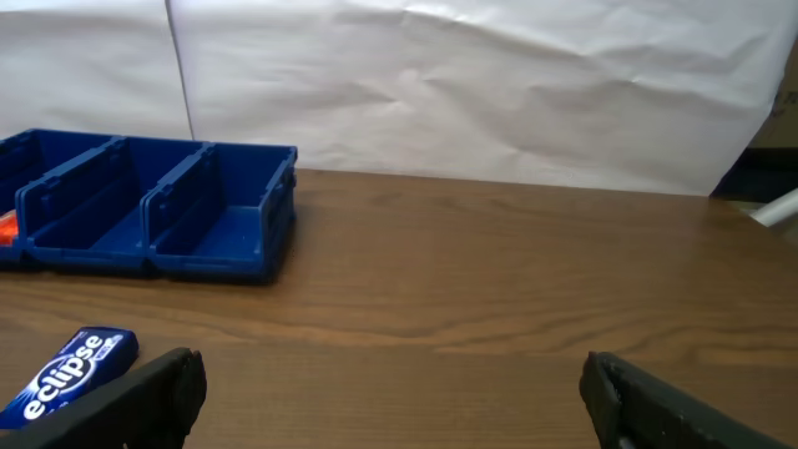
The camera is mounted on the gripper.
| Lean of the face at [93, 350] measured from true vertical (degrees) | 86 |
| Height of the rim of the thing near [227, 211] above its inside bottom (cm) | 7.8 |
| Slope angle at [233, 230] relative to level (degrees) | 0 |
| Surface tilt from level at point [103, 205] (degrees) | 89 |
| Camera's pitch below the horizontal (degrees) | 30 |
